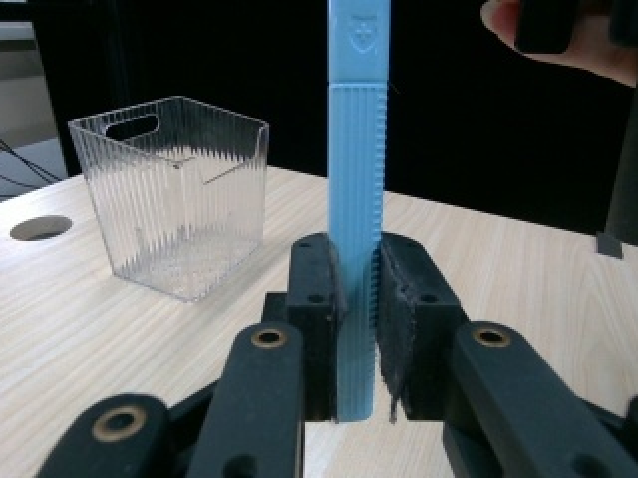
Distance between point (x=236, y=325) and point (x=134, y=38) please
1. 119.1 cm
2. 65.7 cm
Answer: 1.
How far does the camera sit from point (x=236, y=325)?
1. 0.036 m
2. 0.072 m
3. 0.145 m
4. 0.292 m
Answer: 4.
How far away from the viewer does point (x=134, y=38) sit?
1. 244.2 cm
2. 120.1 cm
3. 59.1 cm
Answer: 2.
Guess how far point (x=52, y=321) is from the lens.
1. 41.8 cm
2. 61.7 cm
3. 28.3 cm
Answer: 3.
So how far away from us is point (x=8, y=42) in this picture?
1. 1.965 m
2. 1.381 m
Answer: 2.
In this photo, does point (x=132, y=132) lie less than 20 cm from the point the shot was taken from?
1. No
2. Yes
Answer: 1.
